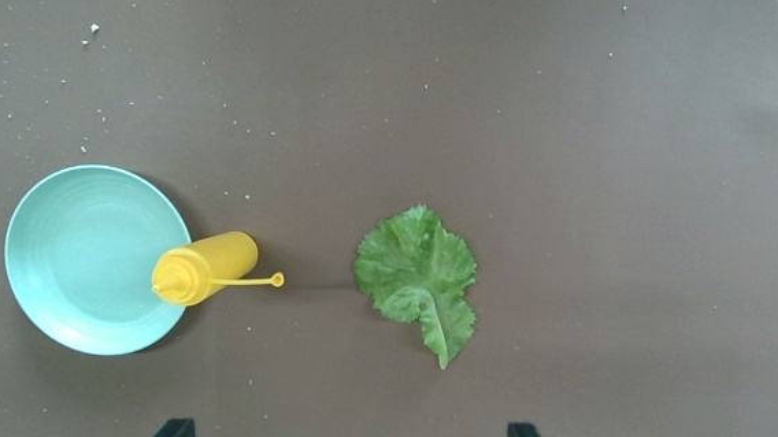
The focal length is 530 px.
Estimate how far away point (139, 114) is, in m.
0.54
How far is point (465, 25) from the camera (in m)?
0.53
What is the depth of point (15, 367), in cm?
58.5
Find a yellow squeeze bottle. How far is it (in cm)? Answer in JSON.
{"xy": [203, 270], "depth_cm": 41.2}
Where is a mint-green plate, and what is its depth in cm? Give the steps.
Pixel: (80, 255)
Edges: (88, 354), (103, 166)
Size in pixels = √((103 - 88)² + (354 - 166)²) = 189 px
Actual size ≈ 19.9 cm
Distance from the camera = focal length × actual size / size in pixels = 530 × 19.9 / 189 = 55.8 cm
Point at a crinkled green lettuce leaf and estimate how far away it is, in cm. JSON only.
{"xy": [418, 273], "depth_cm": 54.9}
